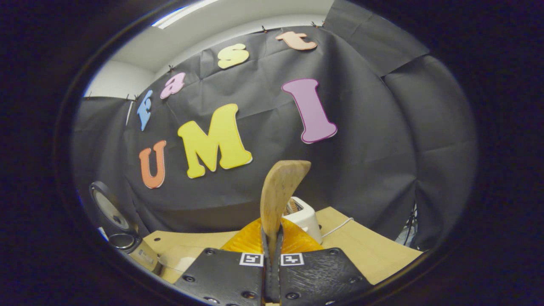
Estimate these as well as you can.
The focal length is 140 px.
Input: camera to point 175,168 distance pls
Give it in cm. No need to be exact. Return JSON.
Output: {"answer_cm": 63}
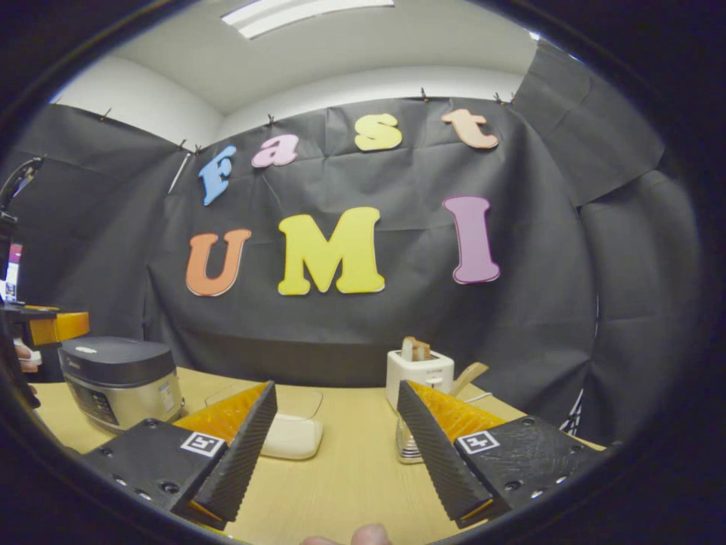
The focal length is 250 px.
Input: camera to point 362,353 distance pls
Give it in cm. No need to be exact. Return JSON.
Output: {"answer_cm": 73}
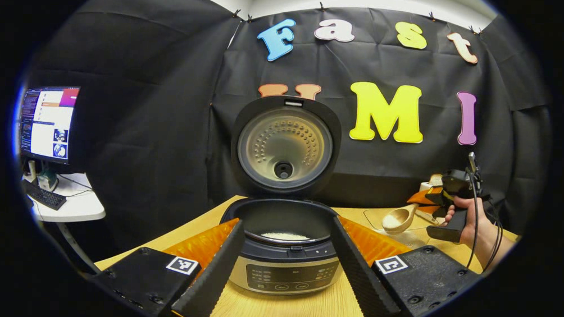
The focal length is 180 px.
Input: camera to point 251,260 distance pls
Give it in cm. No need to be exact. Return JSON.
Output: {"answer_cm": 17}
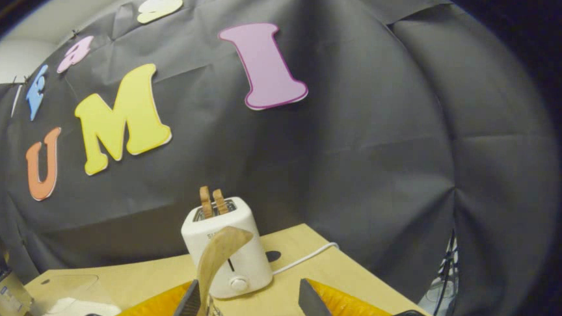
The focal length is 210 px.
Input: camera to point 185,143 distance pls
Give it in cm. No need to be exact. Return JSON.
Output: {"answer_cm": 51}
